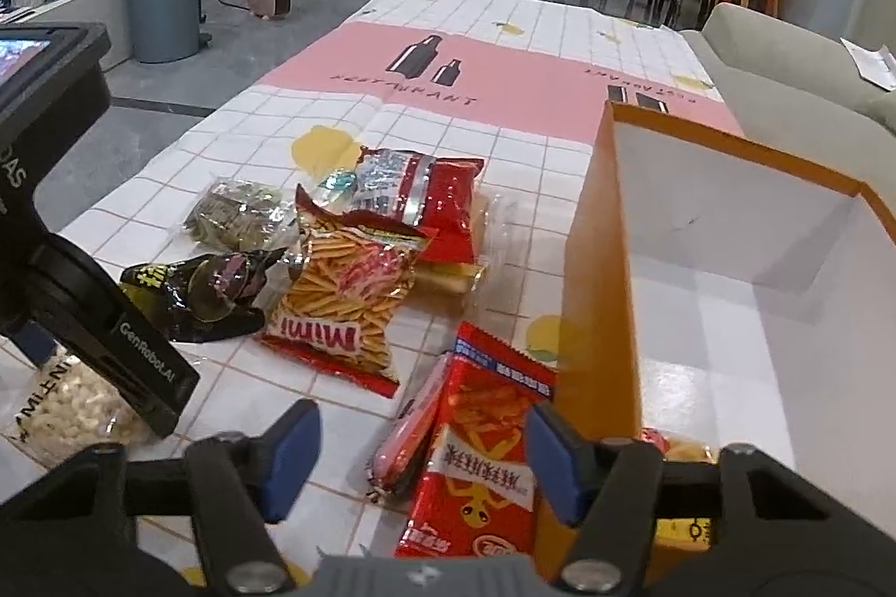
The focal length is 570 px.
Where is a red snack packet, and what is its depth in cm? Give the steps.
Pixel: (419, 190)
Endpoints: (353, 198), (470, 212)
Span in pixels = sqrt((470 - 353)**2 + (212 - 198)**2) = 118 px
Physical span ~ 7.2 cm
Depth = focal length * physical span / span in pixels = 570 * 7.2 / 118 = 34.8 cm
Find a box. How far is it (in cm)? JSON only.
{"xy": [746, 293], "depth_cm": 38.6}
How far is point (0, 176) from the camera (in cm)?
13.3
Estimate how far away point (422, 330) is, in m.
0.330
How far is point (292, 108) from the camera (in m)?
0.541
